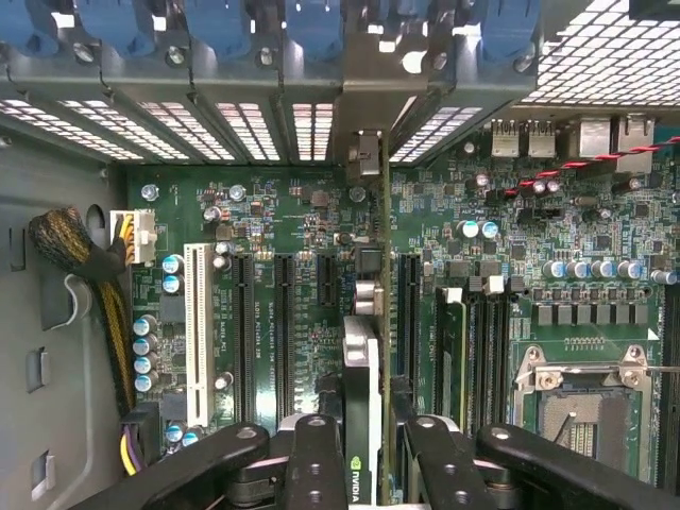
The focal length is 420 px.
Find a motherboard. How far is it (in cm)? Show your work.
Position in the image: (527, 289)
Edges: (131, 281), (664, 313)
Size in the image = sqrt((664 - 131)**2 + (313 - 281)**2) = 534 px
Physical size ~ 27.5 cm
Depth = focal length * physical size / size in the image = 420 * 27.5 / 534 = 21.6 cm
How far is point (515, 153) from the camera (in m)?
0.195
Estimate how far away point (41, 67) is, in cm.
9.3
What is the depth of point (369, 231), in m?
0.208
